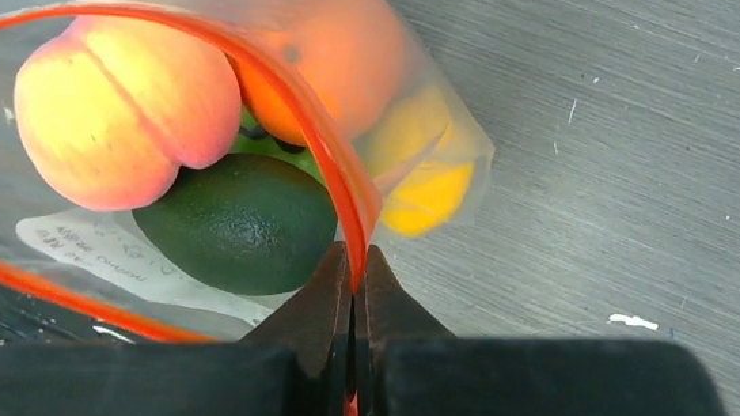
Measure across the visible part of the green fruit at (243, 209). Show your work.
Actual span ≈ 6.2 cm
Edges: (197, 279), (277, 159)
Span in the image = sqrt((277 - 197)^2 + (279 - 159)^2) = 144 px
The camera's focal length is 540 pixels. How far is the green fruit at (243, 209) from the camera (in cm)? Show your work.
Depth = focal length * actual span / span in the image = 540 * 6.2 / 144 = 23.2 cm
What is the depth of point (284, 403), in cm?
4.3
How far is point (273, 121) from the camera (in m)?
0.22
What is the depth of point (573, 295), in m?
0.37
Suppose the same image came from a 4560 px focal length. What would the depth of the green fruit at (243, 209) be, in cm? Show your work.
Depth = focal length * actual span / span in the image = 4560 * 6.2 / 144 = 196.3 cm
